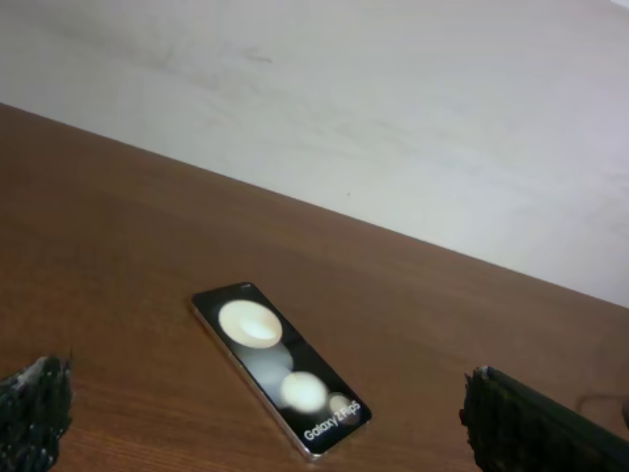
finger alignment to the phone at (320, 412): right by 3 centimeters, down by 18 centimeters
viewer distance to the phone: 31 centimeters
